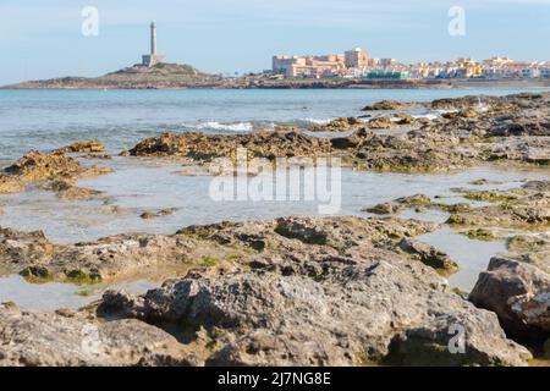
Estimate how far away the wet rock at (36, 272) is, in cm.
784.0
